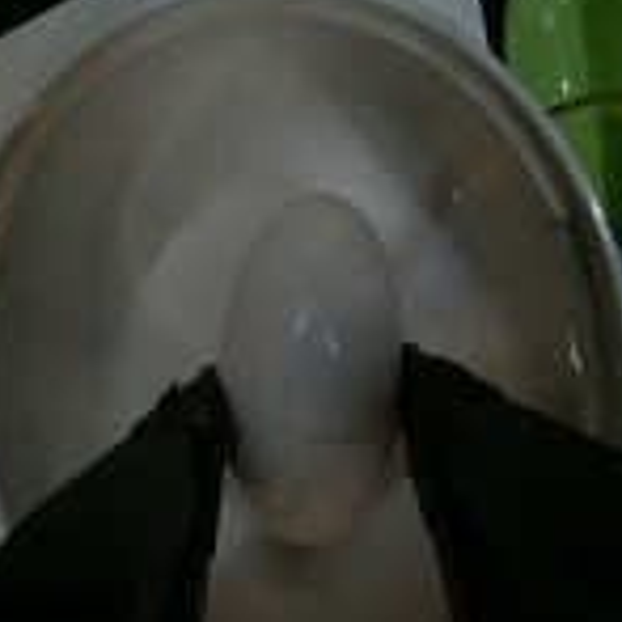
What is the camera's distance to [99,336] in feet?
0.474

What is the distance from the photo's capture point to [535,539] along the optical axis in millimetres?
85

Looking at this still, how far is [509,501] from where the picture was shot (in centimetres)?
9.1

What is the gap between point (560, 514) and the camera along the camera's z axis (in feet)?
0.275

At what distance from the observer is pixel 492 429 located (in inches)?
4.15

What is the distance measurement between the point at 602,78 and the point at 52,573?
0.134 m

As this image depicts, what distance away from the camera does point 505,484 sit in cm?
9.3

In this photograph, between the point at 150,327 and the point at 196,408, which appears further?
the point at 150,327

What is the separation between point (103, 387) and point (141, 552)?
0.237 feet

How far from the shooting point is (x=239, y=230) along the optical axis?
148 mm

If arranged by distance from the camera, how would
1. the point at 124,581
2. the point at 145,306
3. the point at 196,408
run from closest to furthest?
the point at 124,581
the point at 196,408
the point at 145,306

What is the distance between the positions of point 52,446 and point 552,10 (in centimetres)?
12.9

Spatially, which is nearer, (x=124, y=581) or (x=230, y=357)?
(x=124, y=581)

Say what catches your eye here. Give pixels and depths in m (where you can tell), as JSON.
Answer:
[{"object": "egg", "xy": [315, 366], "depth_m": 0.122}, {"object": "silver bowl", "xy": [61, 366]}]

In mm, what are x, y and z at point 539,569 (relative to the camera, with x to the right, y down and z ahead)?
(29, 24, 84)

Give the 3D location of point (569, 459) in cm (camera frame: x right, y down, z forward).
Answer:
(3.6, 1.6, 9.5)

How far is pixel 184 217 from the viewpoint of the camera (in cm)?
14.5

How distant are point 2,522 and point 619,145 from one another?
0.145 meters
